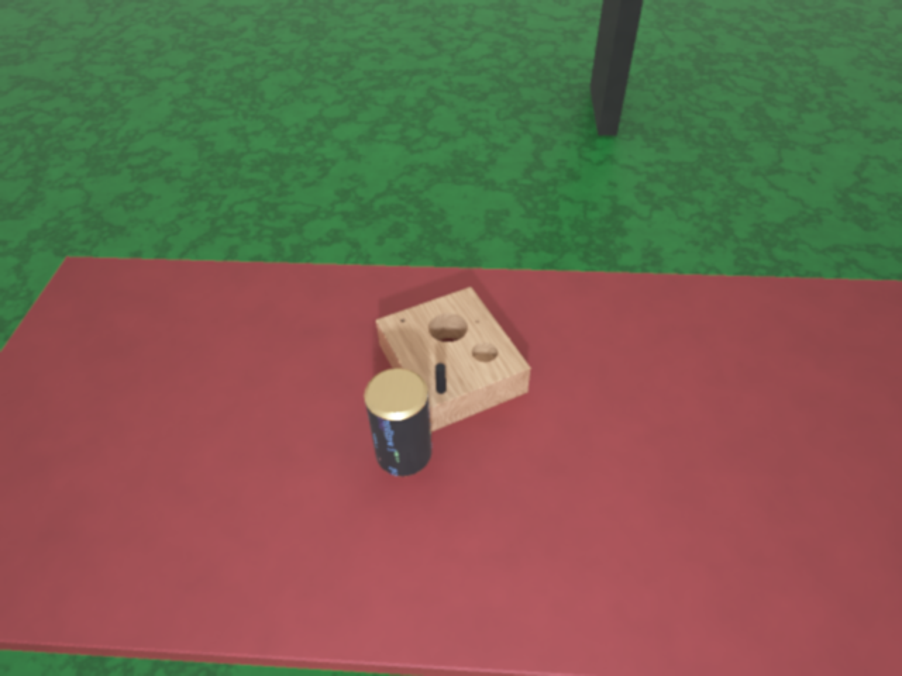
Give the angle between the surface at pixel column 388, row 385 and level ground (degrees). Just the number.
0
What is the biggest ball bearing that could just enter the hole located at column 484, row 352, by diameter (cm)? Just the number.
3.3
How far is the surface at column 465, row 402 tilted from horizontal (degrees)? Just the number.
89
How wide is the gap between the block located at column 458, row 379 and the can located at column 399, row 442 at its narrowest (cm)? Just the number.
0.7
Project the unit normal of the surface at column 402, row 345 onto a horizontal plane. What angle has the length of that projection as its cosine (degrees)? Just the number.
89
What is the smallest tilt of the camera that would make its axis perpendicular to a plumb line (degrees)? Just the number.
48
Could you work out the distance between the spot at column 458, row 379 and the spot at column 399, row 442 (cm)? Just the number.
12.5
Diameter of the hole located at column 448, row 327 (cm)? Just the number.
5.1
